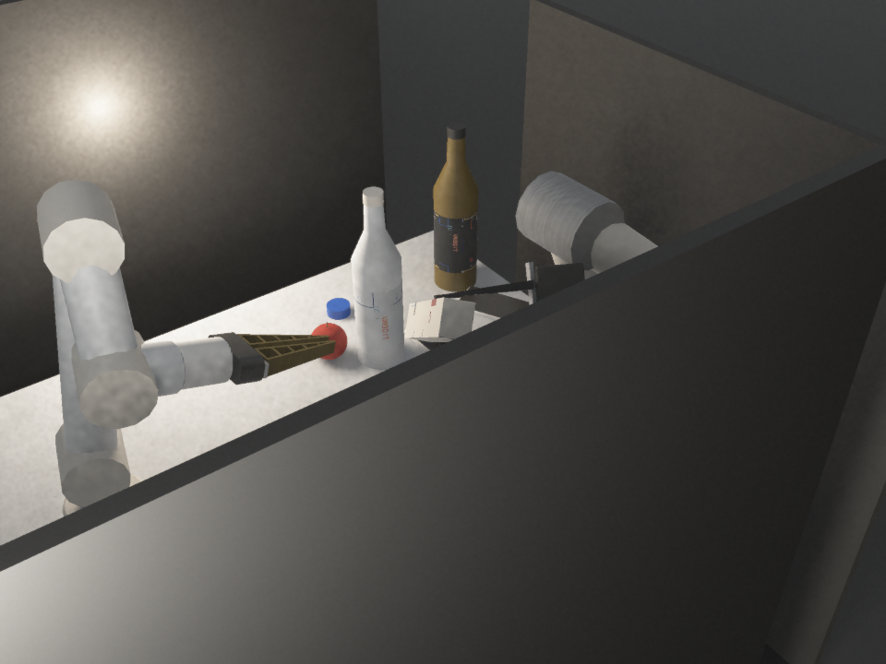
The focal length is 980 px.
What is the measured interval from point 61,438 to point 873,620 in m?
1.56

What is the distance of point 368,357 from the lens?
1.56 m

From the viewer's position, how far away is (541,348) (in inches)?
30.97

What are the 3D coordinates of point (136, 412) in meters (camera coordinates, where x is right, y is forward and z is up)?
(-0.341, 1.088, -0.090)

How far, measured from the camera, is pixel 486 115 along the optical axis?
3760mm

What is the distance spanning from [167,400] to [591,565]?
759 mm

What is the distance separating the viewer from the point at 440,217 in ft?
5.42

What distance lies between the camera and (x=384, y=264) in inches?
57.15

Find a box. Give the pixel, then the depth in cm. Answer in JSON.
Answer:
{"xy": [439, 319], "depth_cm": 113.2}

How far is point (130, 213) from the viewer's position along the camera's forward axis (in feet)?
5.62

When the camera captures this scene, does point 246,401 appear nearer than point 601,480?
No

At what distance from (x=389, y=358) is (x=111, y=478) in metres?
0.49

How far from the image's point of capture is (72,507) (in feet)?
4.22

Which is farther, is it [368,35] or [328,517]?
[368,35]

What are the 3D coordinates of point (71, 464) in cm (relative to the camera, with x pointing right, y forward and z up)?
(-45.5, 120.2, -16.2)

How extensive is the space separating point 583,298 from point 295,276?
1.29 meters

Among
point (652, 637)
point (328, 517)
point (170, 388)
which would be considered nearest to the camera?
point (328, 517)

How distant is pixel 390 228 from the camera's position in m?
3.11
